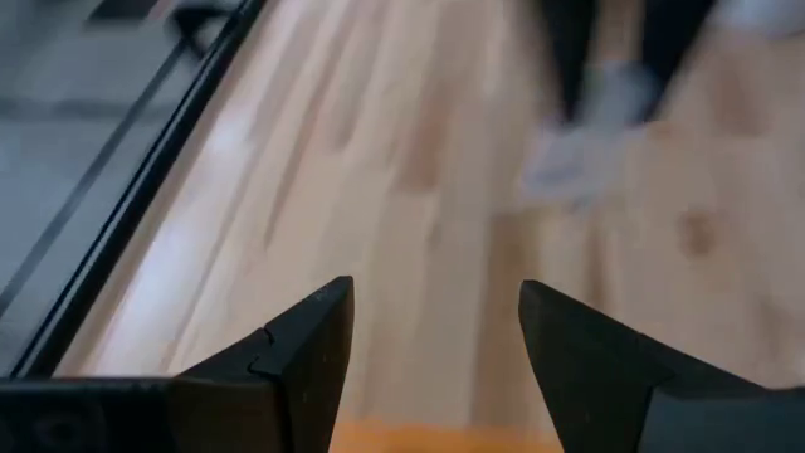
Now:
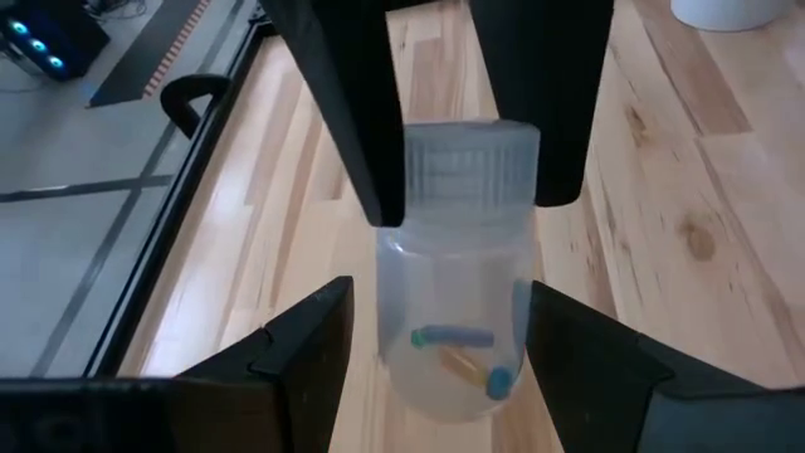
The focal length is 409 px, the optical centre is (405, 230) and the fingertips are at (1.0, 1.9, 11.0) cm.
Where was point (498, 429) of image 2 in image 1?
[478, 380]
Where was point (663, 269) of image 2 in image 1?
[659, 260]
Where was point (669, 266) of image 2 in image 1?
[666, 260]
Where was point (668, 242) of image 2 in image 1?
[669, 234]
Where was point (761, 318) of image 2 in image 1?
[749, 319]
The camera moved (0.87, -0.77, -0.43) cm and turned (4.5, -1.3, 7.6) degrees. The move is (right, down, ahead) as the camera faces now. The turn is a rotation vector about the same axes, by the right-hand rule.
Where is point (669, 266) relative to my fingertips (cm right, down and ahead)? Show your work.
In image 1: (666, 260)
Lens distortion: small
Corrected for the turn = (666, 260) rotated by (-4.5, 1.3, -7.6) degrees = (685, 257)
Disparity in x = 685 - 669 = 16 px
Pixels from centre = 685 - 405 = 280 px
Depth = (focal length × move right - pixels from centre × move ahead) / disparity = (409 × 0.87 - 280 × (-0.43)) / 16 = (355.83 - (-120.4)) / 16 = 476.23 / 16 = 29.8 cm
Right of the camera ≈ 19.5 cm
Down from the camera ≈ 2.6 cm
From the fingertips = (right, down, depth) - fingertips = (19.5, 2.6, 29.8) - (1.0, 1.9, 11.0) = (18.5, 0.7, 18.8) cm
Would closing now pinch that exact spot? no
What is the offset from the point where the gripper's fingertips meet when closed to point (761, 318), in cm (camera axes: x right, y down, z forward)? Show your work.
In image 1: (749, 319)
Lens distortion: small
Corrected for the turn = (749, 319) rotated by (-4.5, 1.3, -7.6) degrees = (782, 306)
Disparity in x = 782 - 761 = 21 px
Pixels from centre = 782 - 405 = 377 px
Depth = (focal length × move right - pixels from centre × move ahead) / disparity = (409 × 0.87 - 377 × (-0.43)) / 21 = (355.83 - (-162.11)) / 21 = 517.94 / 21 = 24.7 cm
Right of the camera ≈ 21.8 cm
Down from the camera ≈ 5.4 cm
From the fingertips = (right, down, depth) - fingertips = (21.8, 5.4, 24.7) - (1.0, 1.9, 11.0) = (20.8, 3.5, 13.7) cm
Would closing now pinch that exact spot? no
